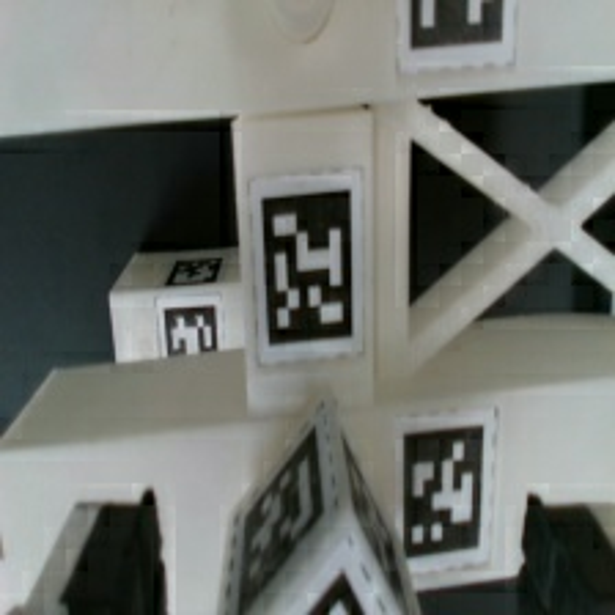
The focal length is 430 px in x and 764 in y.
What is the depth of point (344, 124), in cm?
9.7
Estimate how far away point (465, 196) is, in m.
0.199
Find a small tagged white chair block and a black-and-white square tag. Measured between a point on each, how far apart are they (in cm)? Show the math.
Small tagged white chair block: pixel (163, 303), depth: about 17.1 cm
Black-and-white square tag: pixel (308, 229), depth: about 10.0 cm
Offset across the image: about 5.9 cm
Depth offset = 17.1 - 10.0 = 7.1 cm
Total distance = sqrt(offset across the image^2 + depth offset^2) = sqrt(5.9^2 + 7.1^2) = 9.2 cm
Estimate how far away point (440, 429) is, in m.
0.109
